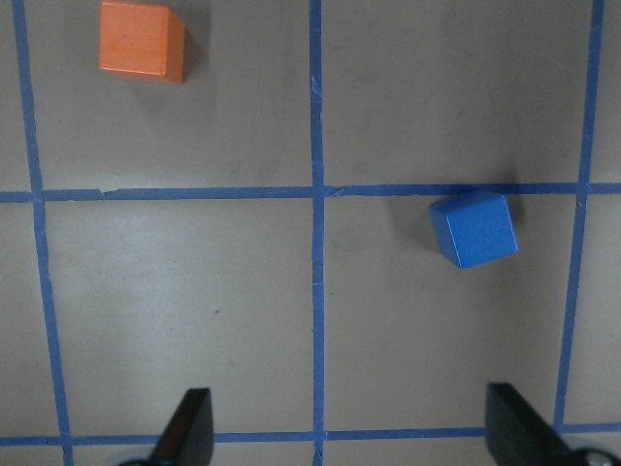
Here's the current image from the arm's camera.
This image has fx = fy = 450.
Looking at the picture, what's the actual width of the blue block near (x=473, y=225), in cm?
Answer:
6.3cm
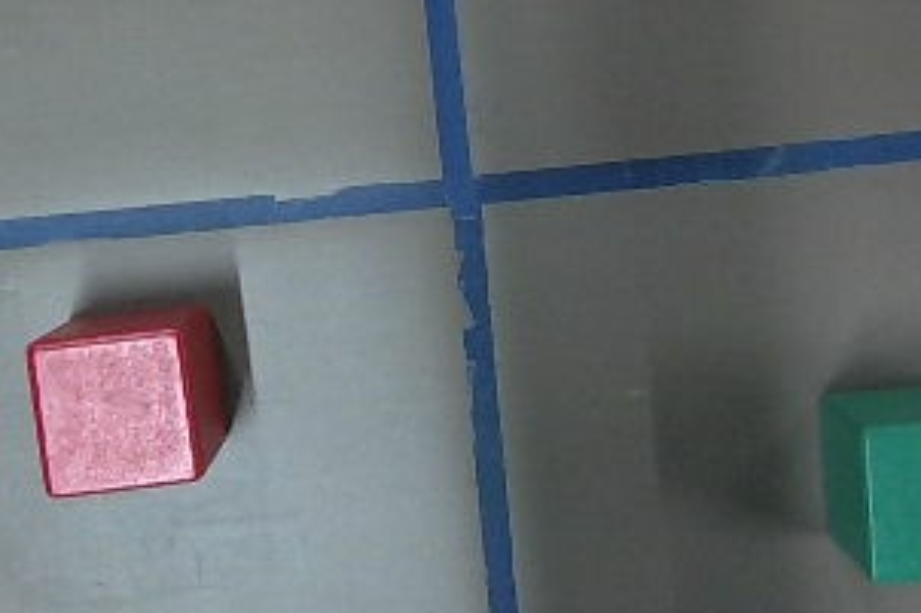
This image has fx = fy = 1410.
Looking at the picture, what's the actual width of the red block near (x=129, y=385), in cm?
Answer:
6.3cm
